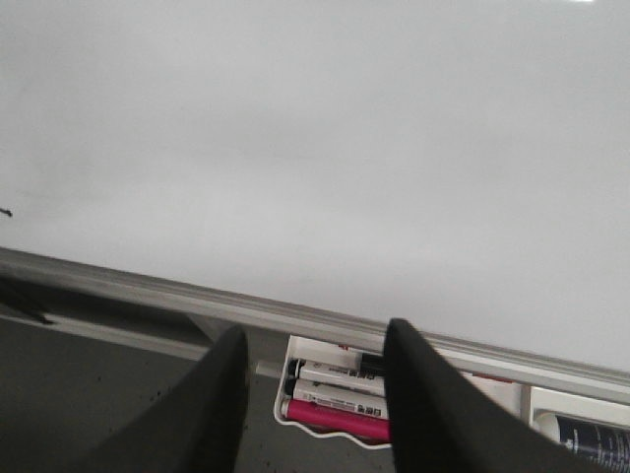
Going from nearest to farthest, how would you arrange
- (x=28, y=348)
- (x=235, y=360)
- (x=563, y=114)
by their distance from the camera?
(x=235, y=360) → (x=563, y=114) → (x=28, y=348)

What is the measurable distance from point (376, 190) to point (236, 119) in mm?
74

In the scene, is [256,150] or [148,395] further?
[148,395]

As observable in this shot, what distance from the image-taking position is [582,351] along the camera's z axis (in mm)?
244

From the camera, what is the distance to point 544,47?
0.182 metres

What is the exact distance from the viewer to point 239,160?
238 millimetres

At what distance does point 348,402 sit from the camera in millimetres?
398

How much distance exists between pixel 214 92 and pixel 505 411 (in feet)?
0.620

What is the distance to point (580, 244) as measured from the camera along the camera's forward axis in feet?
0.713

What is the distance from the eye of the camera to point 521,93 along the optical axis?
191 millimetres

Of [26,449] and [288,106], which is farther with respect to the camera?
[26,449]

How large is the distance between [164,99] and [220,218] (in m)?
0.066

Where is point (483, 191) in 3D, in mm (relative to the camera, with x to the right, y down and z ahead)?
(73, -15, 215)

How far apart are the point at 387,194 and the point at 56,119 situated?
175 millimetres

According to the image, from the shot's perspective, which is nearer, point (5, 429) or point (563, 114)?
point (563, 114)

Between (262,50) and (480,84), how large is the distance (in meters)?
0.092

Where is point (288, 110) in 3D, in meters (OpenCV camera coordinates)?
(-0.014, -0.052, 0.219)

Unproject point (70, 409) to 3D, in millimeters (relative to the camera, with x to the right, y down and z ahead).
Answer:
(-554, 407, 1084)

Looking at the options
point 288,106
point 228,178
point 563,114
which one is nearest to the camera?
point 563,114

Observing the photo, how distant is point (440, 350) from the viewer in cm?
26.1

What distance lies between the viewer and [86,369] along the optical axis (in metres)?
1.120

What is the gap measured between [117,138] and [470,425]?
0.230 meters

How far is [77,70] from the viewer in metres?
0.235
